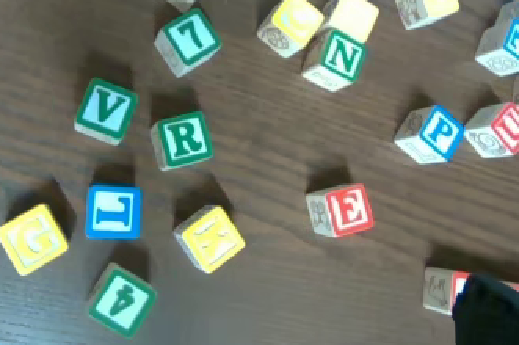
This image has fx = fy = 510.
need width of the blue-edged block at x=113, y=201
Reply in plain English.
Answer: roughly 1.2 inches
Taking depth into account, what's the distance between the blue-edged block at x=113, y=201 and the yellow cube at x=287, y=30? Reply in plain English.
Answer: It's about 6.3 inches.
Which of the blue-edged block at x=113, y=201 or the yellow cube at x=287, y=30 is the shorter distance from the camera? Reply in plain English.
Answer: The blue-edged block sits closer.
The yellow cube at x=287, y=30 — how wide is it in reality? Reply in plain English.
Answer: Roughly 1.3 inches.
